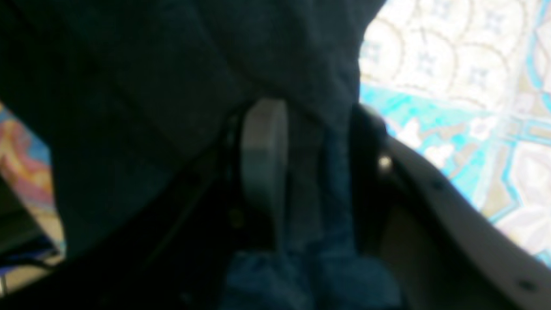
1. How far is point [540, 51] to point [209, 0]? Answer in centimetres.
16.3 cm
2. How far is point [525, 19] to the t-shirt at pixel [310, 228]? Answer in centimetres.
14.9 cm
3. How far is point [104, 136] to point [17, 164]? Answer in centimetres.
4.7 cm
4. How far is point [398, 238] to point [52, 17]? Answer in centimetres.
15.3 cm
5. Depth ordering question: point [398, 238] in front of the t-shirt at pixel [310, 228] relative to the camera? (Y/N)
Y
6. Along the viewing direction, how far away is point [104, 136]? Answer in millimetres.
152 mm
